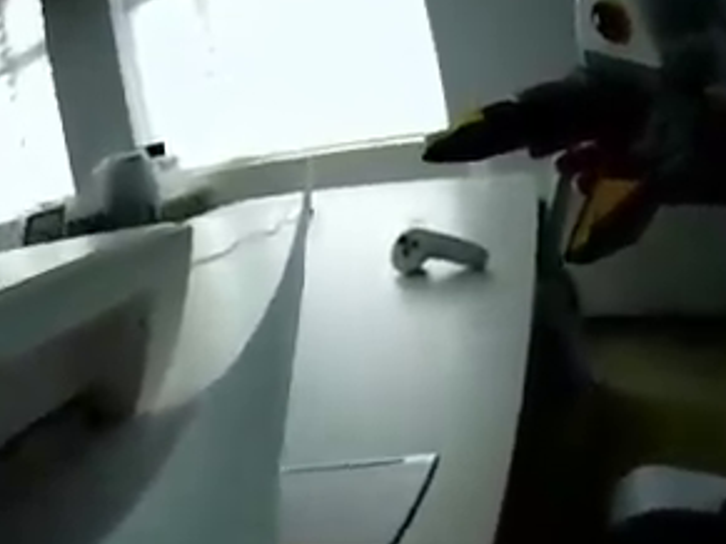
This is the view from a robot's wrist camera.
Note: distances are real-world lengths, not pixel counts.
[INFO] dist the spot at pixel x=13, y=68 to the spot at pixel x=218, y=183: 6.8 ft.
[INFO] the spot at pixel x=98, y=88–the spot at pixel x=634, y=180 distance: 10.7 ft.
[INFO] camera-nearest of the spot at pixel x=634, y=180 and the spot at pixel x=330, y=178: The spot at pixel x=634, y=180.
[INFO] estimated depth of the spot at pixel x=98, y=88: 9.2 ft.
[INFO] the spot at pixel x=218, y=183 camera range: 8.9 ft.
